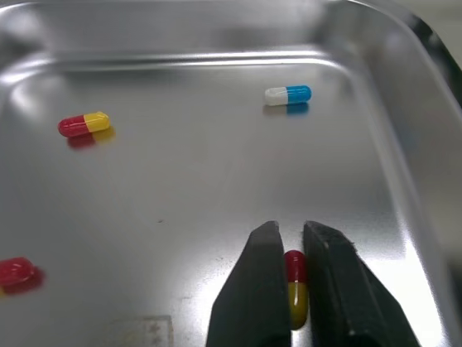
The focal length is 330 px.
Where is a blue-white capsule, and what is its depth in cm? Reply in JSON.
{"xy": [293, 94], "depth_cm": 13.5}
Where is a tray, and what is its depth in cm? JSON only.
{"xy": [135, 221], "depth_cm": 10.7}
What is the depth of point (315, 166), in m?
0.121
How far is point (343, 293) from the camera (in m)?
0.065
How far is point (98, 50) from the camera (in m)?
0.152
